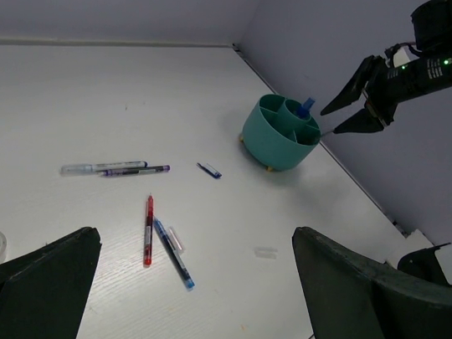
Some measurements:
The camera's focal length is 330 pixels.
Quick one: lateral offset from the jaws to the red pen at pixel (148, 230) (centimetres)?
8.0 centimeters to the left
how far till the fingertips are even with the red pen at pixel (148, 230)
Give it in centimetres.
approx. 18.0 centimeters
I need to know whether the dark purple pen at pixel (139, 170) is less than 60 centimeters from the hand's fingertips.
yep
Advance the TCP 10 centimeters along its approach direction: would it remain short of the white eraser?
yep
From the wrist camera view, is the blue pen at pixel (173, 255) on the gripper's left side?
yep
how much do we shift the wrist sideways to center the fingers on the white eraser
Give it in centimetres.
10.4 centimeters to the right
